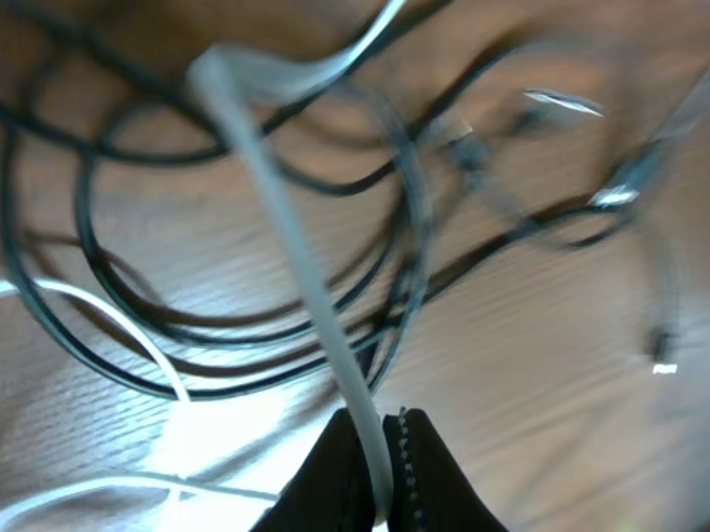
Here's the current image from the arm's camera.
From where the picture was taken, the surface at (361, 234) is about 20.5 centimeters away.
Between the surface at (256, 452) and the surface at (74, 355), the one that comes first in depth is the surface at (74, 355).
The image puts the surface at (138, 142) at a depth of 16.7 centimeters.
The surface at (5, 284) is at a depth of 16.1 centimeters.
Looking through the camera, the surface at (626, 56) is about 23.9 centimeters away.
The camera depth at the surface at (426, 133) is 20.6 centimeters.
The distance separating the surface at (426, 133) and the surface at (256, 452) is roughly 15.5 centimeters.
